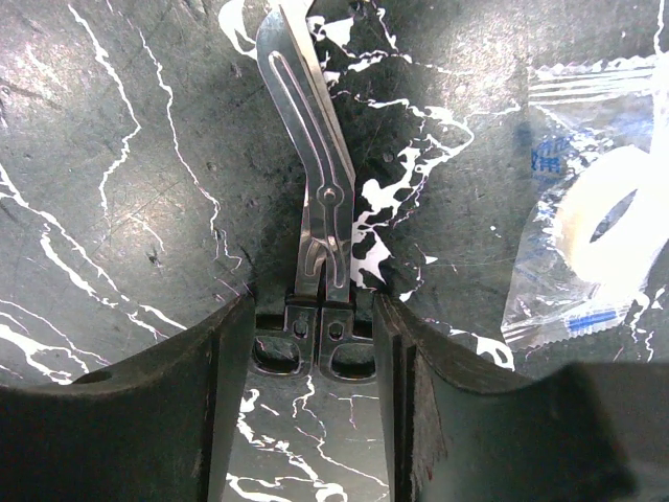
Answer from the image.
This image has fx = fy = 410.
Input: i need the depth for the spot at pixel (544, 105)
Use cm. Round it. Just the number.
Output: 10
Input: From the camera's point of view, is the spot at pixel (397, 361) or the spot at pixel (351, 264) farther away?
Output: spot at pixel (351, 264)
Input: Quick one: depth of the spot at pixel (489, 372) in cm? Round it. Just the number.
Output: 8
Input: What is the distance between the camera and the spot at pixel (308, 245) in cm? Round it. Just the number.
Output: 13
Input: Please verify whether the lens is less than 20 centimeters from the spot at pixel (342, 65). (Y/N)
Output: Y.
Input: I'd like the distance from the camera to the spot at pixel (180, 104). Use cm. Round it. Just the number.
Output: 11
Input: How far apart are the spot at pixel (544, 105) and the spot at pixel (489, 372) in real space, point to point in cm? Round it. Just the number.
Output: 7
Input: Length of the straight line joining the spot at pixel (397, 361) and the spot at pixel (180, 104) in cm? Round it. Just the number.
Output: 9
